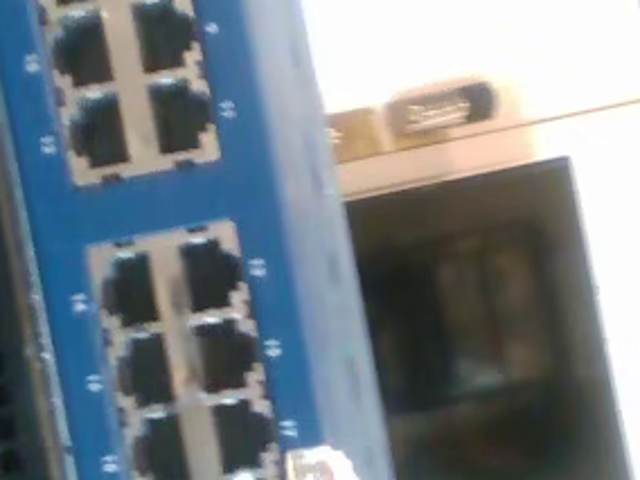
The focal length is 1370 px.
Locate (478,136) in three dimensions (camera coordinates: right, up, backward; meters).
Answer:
(0.109, 0.071, -0.945)

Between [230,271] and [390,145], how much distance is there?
2.355ft

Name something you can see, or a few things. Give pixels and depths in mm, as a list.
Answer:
- blue network switch (57, 158): 237 mm

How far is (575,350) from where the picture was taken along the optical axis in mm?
956

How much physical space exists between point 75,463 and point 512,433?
0.756 m

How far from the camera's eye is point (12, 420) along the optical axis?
22.6 cm

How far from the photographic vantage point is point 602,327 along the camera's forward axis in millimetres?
957

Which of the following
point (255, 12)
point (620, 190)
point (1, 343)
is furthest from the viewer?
point (620, 190)

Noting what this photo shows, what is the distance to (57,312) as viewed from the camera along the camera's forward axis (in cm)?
23.5

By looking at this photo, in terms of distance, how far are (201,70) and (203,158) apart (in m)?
0.015

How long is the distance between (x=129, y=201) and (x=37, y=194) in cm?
1.6

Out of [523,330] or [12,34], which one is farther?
[523,330]

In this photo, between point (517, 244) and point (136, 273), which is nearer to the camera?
point (136, 273)

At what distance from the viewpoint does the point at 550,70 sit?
0.936m

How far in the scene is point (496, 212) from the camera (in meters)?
0.954

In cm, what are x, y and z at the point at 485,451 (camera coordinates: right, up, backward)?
(11.7, -15.0, -96.2)

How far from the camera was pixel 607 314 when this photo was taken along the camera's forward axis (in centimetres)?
95.2

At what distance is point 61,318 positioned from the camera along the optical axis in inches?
9.25
